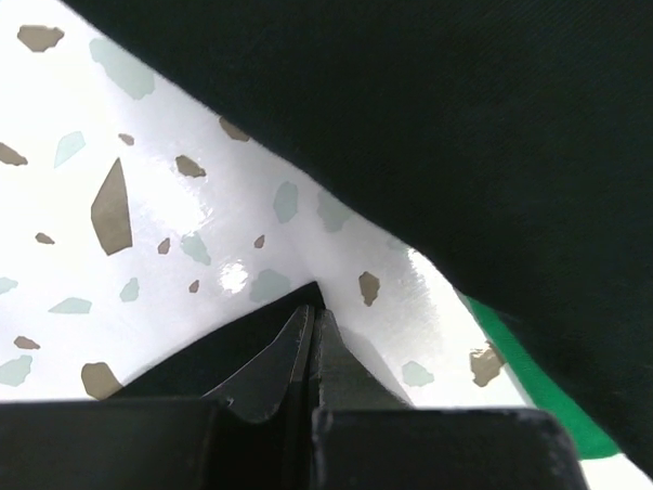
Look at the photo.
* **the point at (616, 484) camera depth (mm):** 176
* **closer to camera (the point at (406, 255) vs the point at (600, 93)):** point at (600, 93)
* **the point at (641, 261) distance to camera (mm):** 67
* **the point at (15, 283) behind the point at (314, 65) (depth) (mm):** 78
